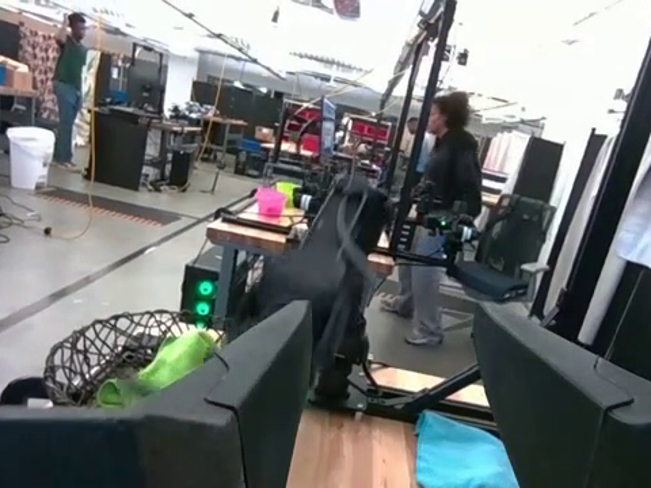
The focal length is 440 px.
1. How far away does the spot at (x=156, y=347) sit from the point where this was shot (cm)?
82.8 centimetres.
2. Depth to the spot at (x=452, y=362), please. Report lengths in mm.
2797 millimetres.
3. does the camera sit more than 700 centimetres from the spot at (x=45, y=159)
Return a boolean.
False
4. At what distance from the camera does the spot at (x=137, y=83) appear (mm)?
5403 millimetres.
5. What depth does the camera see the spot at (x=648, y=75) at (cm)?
60.3 centimetres.
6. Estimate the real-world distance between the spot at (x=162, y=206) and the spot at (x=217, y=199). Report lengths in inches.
30.8 inches.
